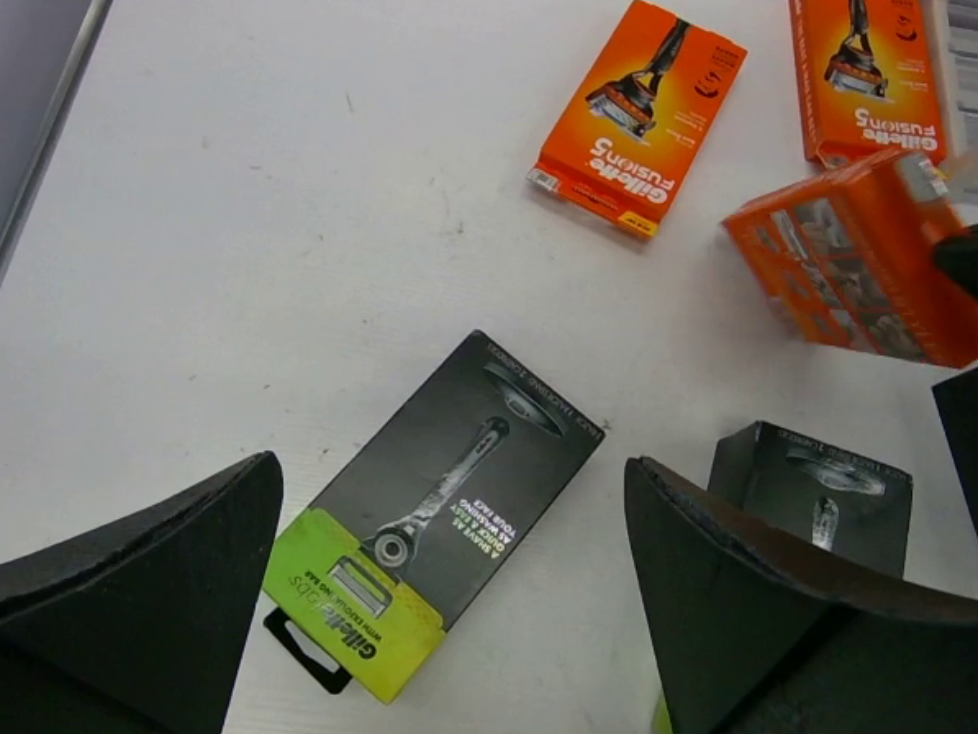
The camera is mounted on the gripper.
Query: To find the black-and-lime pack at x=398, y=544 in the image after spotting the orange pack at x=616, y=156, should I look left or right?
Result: left
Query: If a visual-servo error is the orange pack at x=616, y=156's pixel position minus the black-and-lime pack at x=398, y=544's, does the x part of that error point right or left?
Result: right
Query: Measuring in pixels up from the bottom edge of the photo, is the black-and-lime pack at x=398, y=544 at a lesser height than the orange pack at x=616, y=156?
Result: yes
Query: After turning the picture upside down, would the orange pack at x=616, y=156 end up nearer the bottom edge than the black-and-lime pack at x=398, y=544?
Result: yes
